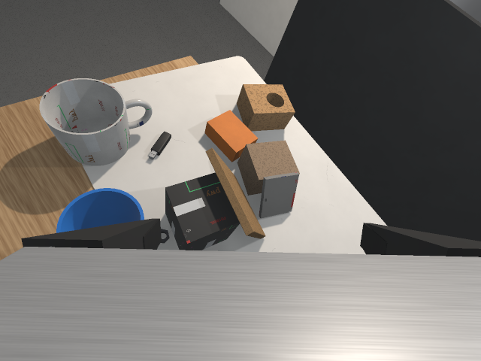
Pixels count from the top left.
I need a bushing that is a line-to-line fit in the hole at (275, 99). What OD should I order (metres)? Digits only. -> 0.035
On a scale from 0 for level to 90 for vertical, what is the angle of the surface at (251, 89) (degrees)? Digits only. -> 0
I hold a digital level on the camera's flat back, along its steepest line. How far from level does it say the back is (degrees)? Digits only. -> 32
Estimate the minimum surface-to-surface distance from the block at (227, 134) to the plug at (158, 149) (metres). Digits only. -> 0.058
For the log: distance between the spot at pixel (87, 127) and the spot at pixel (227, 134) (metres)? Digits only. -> 0.214
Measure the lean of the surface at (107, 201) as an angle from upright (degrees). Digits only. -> 5
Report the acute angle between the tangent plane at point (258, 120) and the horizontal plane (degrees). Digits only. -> 90
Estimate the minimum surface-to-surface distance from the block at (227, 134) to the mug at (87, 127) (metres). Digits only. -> 0.086
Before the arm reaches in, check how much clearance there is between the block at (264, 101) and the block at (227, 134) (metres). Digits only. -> 0.016
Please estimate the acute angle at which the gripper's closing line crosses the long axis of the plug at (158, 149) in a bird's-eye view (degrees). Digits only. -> 72
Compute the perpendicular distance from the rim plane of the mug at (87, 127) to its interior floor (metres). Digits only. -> 0.073
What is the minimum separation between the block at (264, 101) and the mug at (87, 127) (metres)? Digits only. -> 0.163
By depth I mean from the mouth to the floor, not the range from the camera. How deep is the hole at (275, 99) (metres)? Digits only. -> 0.025
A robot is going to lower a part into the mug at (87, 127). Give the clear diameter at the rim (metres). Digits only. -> 0.089
